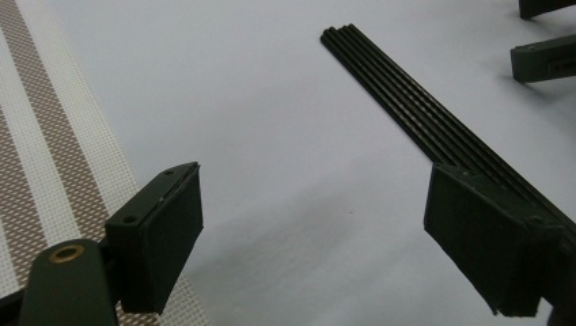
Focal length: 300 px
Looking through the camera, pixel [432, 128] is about 0.161 m away.
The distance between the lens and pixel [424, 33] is 0.209 m.
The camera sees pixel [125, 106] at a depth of 0.148 m.
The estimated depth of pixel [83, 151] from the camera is 0.133 m.
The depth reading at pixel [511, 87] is 0.191 m.
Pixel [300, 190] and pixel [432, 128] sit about 0.083 m from each other.
